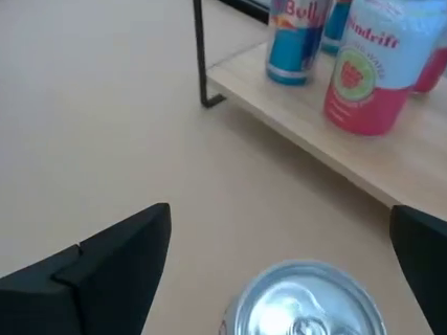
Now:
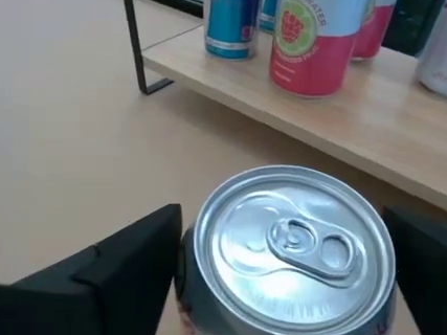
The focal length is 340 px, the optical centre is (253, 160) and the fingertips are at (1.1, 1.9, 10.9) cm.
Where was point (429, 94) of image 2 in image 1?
out of view
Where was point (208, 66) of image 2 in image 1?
[267, 91]
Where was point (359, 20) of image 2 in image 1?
[418, 72]
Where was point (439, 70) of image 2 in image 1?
out of view
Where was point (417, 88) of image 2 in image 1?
out of view
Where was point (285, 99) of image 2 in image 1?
[336, 135]
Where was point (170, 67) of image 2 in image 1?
[232, 90]
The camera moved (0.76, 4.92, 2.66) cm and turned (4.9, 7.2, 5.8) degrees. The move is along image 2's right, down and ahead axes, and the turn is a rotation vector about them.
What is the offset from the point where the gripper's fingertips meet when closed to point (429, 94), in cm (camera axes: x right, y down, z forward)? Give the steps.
Same point in image 1: out of view, so can't triangulate
Depth by eye ≈ 30.8 cm
Right of the camera ≈ 16.1 cm
Down from the camera ≈ -6.0 cm
From the fingertips = (right, down, depth) - fingertips = (16.1, -6.0, 30.8) - (1.1, 1.9, 10.9) = (15.0, -7.9, 19.9) cm
Is that point where the fingertips would close? no
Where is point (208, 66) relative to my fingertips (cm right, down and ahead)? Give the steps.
Same point in image 1: (267, 91)
Lens distortion: small
Corrected for the turn = (267, 91) rotated by (-4.9, -7.2, -5.8) degrees = (219, 122)
Parallax in y = 122 - 66 = 56 px
Pixels from centre = 122 - 160 = -38 px
Depth = (focal length * move down - pixels from centre * move ahead) / parallax = (340 * 4.92 - (-38) * 2.66) / 56 = (1672.8 - (-101.08)) / 56 = 1773.88 / 56 = 31.7 cm
Right of the camera = (x - centre x) * depth / focal length = (208 - 253) * 31.7 / 340 = -4.2 cm
Down from the camera = (y - centre y) * depth / focal length = (66 - 160) * 31.7 / 340 = -8.8 cm
From the fingertips = (right, down, depth) - fingertips = (-4.2, -8.8, 31.7) - (1.1, 1.9, 10.9) = (-5.3, -10.7, 20.8) cm
Is that point where the fingertips would close? no
